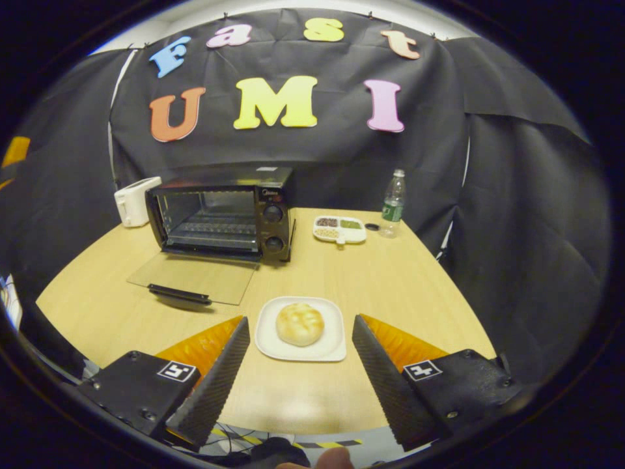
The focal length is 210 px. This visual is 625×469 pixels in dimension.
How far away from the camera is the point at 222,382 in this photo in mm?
72

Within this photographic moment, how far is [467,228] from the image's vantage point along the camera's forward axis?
77.7 cm

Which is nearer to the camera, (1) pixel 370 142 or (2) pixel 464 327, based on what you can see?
(2) pixel 464 327

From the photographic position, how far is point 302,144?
0.787m

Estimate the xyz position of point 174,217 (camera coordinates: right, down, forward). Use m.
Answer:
(-0.364, -0.052, 0.463)

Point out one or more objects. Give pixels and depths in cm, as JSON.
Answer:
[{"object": "table", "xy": [402, 280], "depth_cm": 42.3}, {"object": "bun", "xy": [299, 324], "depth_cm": 27.5}, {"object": "white plate", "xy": [330, 348], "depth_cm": 27.1}, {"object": "electric oven", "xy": [223, 211], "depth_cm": 62.3}]

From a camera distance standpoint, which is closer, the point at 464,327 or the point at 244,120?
the point at 464,327

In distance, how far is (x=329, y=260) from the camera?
1.601ft

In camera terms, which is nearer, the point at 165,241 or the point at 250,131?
the point at 165,241

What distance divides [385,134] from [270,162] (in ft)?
1.675

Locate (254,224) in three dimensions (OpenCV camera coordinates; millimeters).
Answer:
(-157, -31, 549)

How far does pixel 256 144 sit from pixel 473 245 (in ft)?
3.528

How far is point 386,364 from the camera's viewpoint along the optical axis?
0.079m

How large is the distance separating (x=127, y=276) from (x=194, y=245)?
8.49 inches

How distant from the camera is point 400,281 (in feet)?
1.382

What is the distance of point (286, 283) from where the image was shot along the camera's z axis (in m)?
0.407

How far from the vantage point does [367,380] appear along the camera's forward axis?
215mm

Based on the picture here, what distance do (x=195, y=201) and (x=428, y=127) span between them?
100.9 cm
